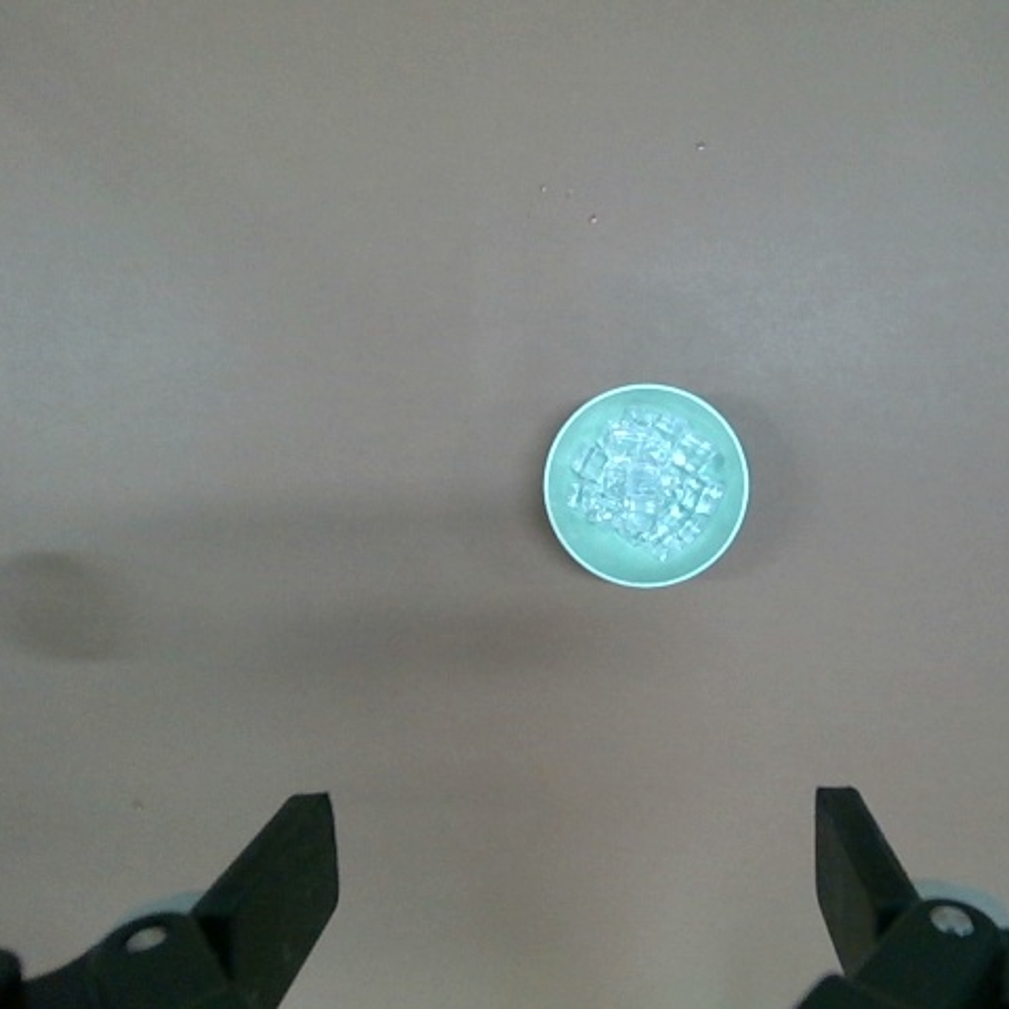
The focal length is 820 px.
Q: Is the green bowl at pixel x=593, y=545 more than 76 mm wide, edge to edge?
A: yes
